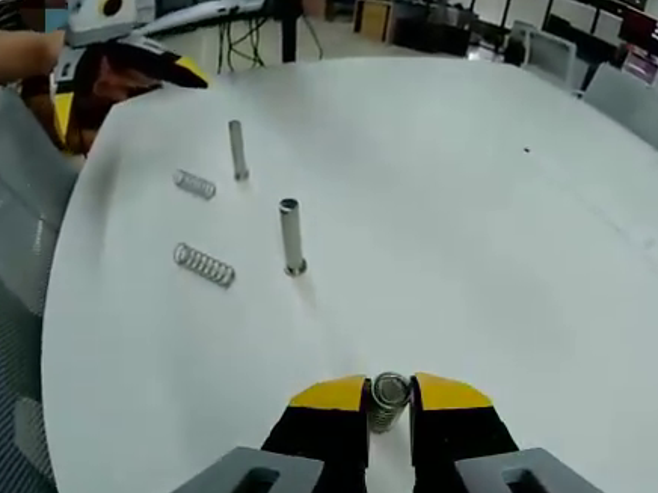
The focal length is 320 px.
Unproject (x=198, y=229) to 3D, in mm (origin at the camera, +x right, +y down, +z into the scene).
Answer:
(-110, -13, 253)

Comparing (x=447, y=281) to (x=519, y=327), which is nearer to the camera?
(x=519, y=327)

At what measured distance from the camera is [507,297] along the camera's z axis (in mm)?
204

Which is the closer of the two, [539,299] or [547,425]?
[547,425]

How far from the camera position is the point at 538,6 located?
11.054ft

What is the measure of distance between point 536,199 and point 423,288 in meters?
0.193

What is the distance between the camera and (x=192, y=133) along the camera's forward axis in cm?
37.9

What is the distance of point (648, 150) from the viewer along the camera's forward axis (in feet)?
1.625

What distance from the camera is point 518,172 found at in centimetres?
32.8

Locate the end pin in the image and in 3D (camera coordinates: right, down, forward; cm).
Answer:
[390, 385], at (2.2, 5.5, 11.6)

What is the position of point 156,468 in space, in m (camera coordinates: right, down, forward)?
(-0.100, 0.119, 0.124)

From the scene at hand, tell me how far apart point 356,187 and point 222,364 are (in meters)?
0.194

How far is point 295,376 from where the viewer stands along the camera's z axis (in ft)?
0.557

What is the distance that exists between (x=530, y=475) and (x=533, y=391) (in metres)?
0.143

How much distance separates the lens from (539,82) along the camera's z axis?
0.744 meters

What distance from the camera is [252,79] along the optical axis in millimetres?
543

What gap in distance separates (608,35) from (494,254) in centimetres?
587.6

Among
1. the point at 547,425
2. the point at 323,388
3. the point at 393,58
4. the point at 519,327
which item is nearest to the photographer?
the point at 323,388
